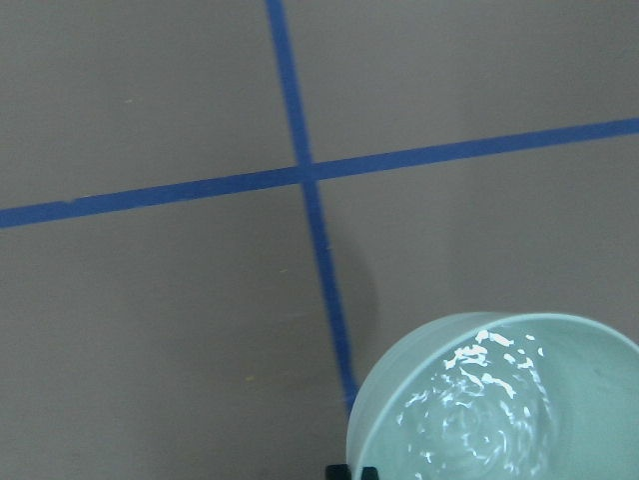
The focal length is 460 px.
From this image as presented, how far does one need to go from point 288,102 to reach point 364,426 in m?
0.181

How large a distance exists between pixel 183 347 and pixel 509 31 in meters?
0.273

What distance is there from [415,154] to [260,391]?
0.562 feet

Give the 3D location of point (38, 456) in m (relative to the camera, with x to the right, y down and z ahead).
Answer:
(-0.164, 0.125, 0.268)

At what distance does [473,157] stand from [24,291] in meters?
0.274

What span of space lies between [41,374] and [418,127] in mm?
263

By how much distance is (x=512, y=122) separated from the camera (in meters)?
0.285

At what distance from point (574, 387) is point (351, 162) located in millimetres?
162

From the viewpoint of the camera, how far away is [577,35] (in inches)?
11.26

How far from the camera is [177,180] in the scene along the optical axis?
0.266m

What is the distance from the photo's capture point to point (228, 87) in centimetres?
26.5

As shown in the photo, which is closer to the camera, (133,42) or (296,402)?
(133,42)

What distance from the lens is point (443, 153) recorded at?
282mm

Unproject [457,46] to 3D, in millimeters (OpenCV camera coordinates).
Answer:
(83, -117, 278)

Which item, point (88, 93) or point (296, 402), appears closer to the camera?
point (88, 93)

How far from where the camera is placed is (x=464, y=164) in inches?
11.18

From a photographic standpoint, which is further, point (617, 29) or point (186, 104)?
point (617, 29)

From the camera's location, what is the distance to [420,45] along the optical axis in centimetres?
27.6

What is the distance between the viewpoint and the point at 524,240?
11.49 inches

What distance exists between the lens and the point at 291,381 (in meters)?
0.282

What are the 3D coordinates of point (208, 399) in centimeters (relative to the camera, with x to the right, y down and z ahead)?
(-6.6, 9.4, 27.7)
